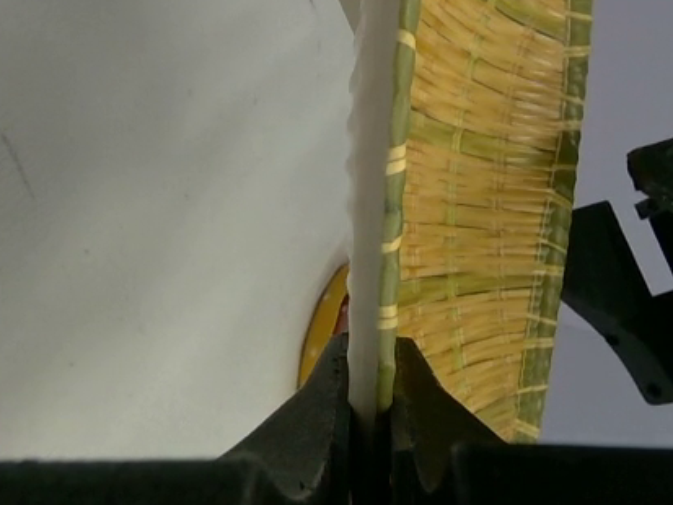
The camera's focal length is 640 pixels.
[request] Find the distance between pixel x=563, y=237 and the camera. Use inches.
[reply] about 9.1 inches
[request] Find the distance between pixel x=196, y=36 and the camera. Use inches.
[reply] about 13.8 inches
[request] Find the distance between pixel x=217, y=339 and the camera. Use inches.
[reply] about 17.1 inches
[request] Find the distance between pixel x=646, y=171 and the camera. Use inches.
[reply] about 7.7 inches
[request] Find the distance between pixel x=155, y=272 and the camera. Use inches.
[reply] about 14.2 inches
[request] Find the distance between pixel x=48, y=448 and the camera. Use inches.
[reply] about 12.3 inches
